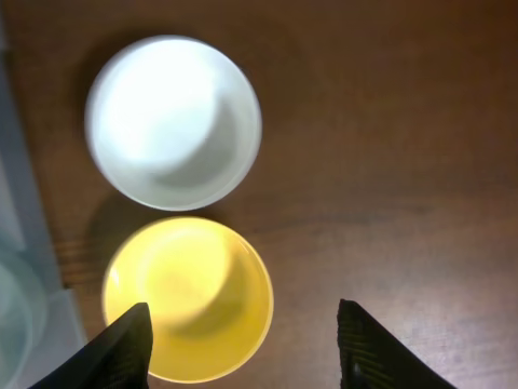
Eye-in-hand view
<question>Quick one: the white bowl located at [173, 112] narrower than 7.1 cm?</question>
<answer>No</answer>
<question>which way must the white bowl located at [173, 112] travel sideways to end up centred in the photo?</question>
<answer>right</answer>
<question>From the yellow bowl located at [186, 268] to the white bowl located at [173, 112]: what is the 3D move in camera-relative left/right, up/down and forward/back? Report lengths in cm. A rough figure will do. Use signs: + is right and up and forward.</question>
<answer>-1, 13, 0</answer>
